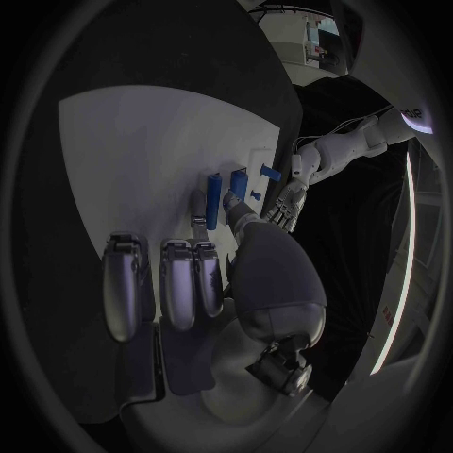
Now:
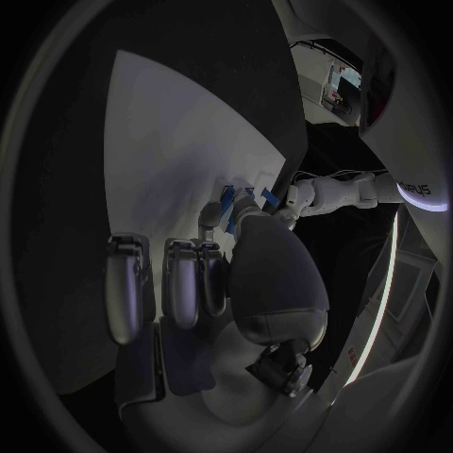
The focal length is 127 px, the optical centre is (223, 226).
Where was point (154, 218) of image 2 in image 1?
[142, 235]
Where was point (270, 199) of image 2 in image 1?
[272, 176]
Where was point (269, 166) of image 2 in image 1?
[265, 142]
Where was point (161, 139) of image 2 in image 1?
[124, 156]
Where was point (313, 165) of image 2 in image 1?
[313, 128]
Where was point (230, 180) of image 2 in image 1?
[216, 168]
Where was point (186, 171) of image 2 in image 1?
[161, 177]
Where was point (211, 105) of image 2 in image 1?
[168, 100]
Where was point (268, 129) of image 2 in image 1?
[248, 102]
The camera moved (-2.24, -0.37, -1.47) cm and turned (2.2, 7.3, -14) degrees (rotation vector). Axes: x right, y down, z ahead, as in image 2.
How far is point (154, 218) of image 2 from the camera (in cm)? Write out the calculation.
In image 1: (142, 235)
Lens distortion: too large to triangulate
Depth by eye ≈ 10.6 cm
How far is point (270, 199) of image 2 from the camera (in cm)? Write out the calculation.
In image 1: (272, 176)
Lens distortion: too large to triangulate
Depth by eye ≈ 27.6 cm
